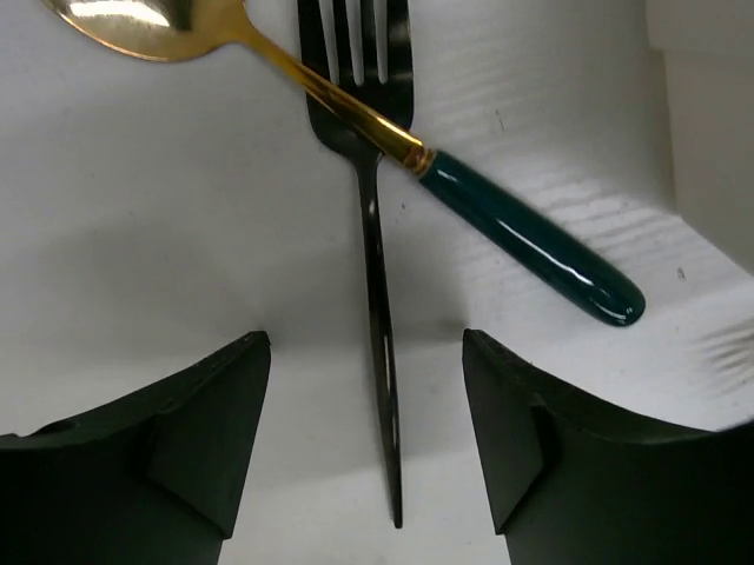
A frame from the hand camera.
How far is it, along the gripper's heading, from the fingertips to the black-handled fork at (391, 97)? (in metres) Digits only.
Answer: 0.028
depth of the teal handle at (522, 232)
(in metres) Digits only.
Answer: 0.127
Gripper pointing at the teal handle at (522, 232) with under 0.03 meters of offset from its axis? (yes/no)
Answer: No
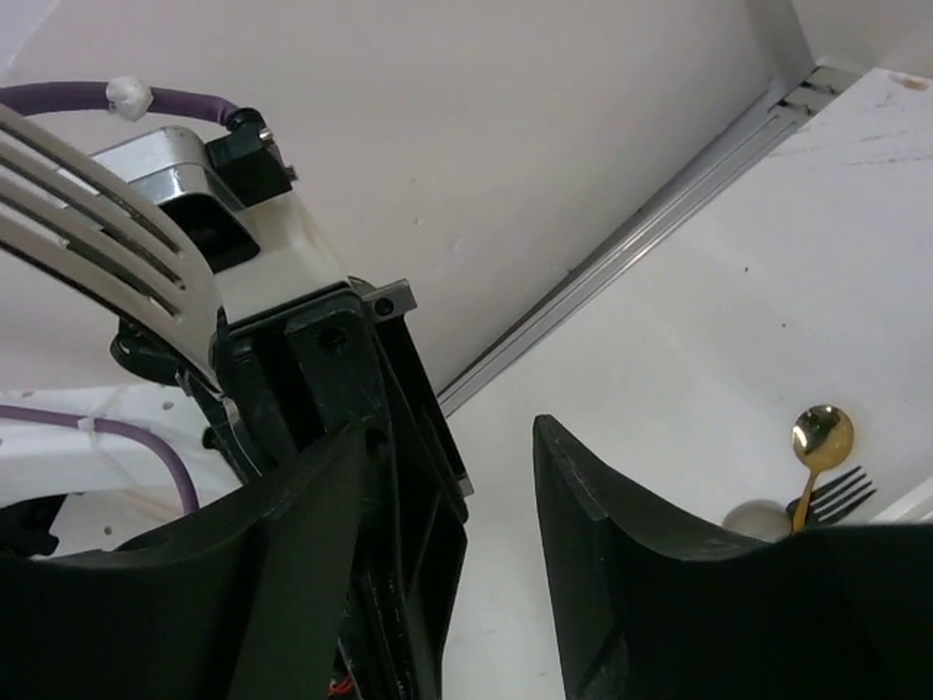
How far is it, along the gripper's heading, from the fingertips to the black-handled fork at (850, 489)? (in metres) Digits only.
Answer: 0.097
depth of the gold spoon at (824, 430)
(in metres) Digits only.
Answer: 0.403
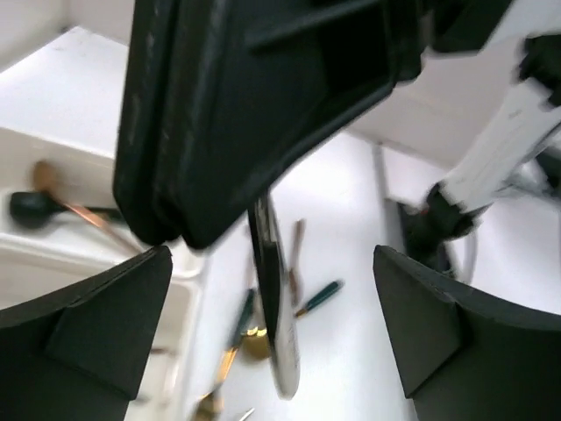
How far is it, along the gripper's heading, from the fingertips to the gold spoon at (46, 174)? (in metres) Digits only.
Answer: 0.204
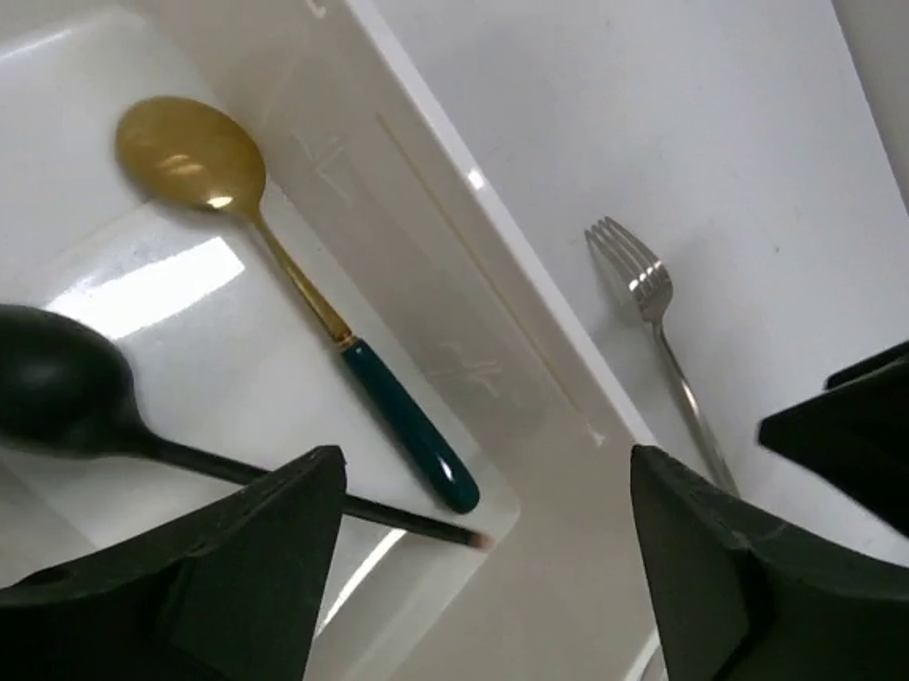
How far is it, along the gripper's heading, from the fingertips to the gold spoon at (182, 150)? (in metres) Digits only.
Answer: 0.099
